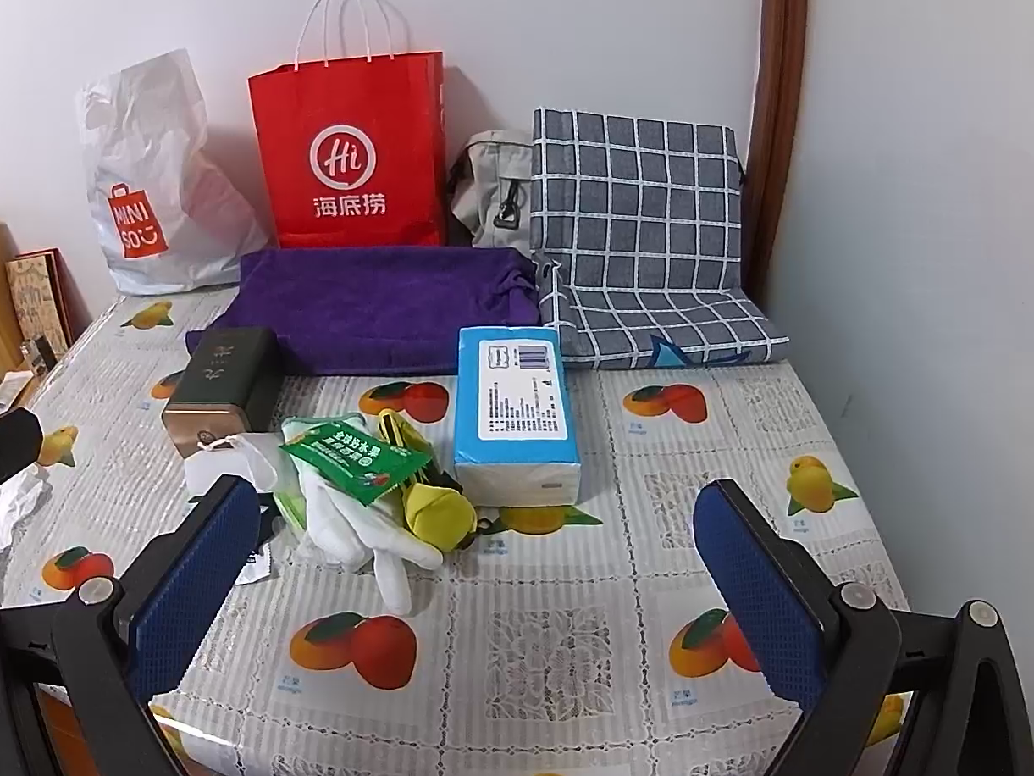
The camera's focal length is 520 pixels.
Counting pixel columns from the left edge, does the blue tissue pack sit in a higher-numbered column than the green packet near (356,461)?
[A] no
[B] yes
B
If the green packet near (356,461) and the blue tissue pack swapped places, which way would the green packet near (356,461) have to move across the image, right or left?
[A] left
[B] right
B
